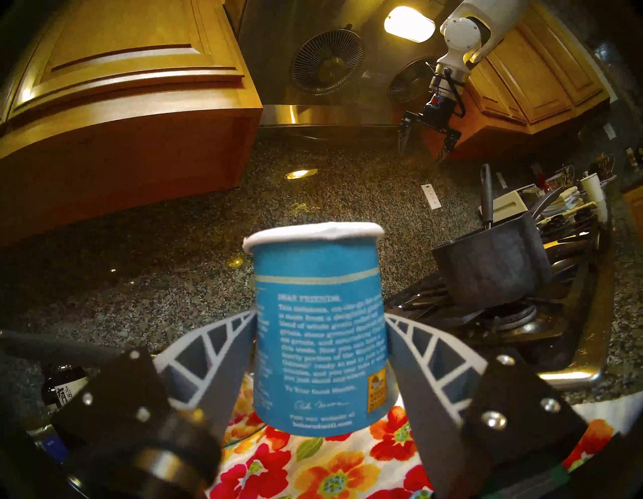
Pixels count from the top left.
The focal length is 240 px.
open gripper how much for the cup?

approximately 2.1 in

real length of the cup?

approximately 3.1 in

